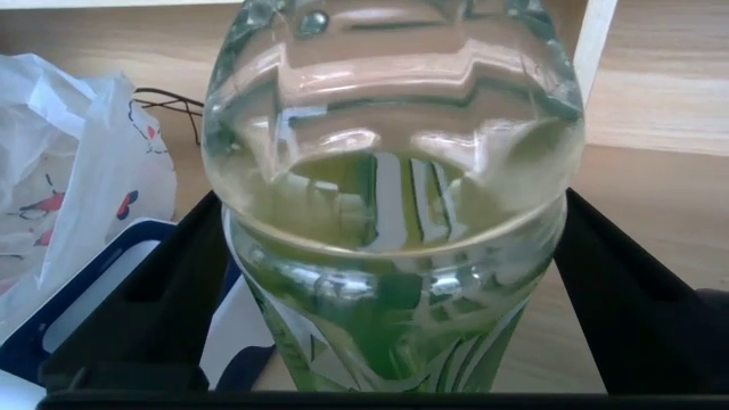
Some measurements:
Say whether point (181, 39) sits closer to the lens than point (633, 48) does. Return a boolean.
false
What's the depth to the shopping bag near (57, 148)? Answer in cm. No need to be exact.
36 centimeters
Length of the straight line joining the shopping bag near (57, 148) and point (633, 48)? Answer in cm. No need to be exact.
57 centimeters
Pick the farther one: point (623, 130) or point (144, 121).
point (623, 130)
